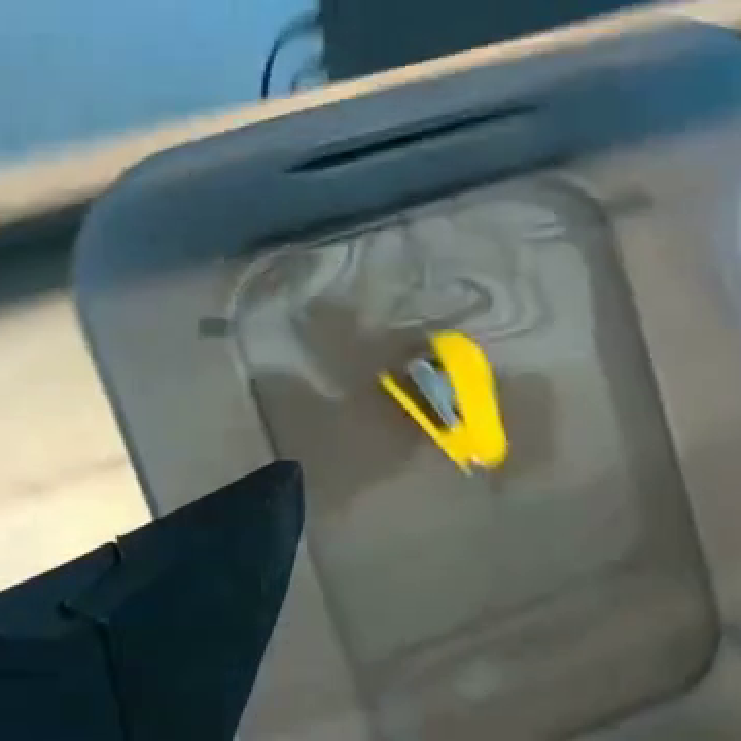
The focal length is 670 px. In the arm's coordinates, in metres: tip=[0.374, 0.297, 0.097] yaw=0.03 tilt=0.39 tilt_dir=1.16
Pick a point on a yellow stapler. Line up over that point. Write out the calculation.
Yellow stapler: pixel (453, 404)
Going straight down, the gripper lands at: (448, 445)
Offset right in the picture ≈ 0.001 m
Offset up in the picture ≈ 0.012 m
Picture right, in the arm's axes = (cos(yaw), sin(yaw)) = (cos(0.03), sin(0.03)) = (1.000, 0.030)
Picture up, in the arm's axes = (-sin(yaw), cos(yaw)) = (-0.030, 1.000)
Move = offset right * picture right + offset up * picture up = 0.001 * (1.000, 0.030) + 0.012 * (-0.030, 1.000) = (0.001, 0.012) m
Target = tip + move = (0.374, 0.297) + (0.001, 0.012) = (0.375, 0.309) m
Distance to move = sqrt(0.001^2 + 0.012^2) = 0.012 m
Lined up before moving (within 0.02 m)? 0.012 < 0.02, so yes
